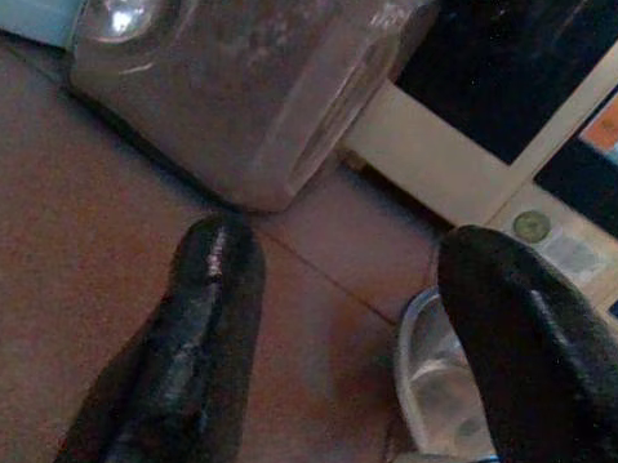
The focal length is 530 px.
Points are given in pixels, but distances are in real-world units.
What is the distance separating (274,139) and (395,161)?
0.375ft

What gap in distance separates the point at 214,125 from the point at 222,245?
119mm

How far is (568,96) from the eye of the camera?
0.250 m

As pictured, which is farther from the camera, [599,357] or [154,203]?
[154,203]

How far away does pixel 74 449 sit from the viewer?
0.059m

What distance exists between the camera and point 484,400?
84 mm

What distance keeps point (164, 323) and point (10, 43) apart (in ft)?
0.720

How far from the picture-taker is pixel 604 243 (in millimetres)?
275

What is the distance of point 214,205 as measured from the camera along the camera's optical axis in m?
0.219

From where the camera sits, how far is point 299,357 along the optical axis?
0.589 feet

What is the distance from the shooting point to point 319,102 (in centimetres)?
18.9

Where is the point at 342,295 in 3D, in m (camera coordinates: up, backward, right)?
(-0.028, -0.219, 0.014)

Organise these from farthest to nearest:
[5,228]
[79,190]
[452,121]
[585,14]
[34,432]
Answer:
[452,121] > [585,14] > [79,190] > [5,228] > [34,432]

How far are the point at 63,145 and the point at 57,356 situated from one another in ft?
0.315

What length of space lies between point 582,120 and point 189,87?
0.191 m

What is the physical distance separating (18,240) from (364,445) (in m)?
0.123

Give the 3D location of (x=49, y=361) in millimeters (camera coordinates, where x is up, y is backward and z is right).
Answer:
(-33, -133, -66)

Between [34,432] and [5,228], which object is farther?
[5,228]

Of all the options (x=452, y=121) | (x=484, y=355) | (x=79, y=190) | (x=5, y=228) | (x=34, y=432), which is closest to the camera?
(x=484, y=355)

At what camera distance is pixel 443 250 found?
105 mm

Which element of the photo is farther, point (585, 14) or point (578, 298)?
point (585, 14)

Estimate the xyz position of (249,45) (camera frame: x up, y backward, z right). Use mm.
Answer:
(65, -181, -21)

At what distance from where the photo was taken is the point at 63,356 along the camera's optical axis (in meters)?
0.136
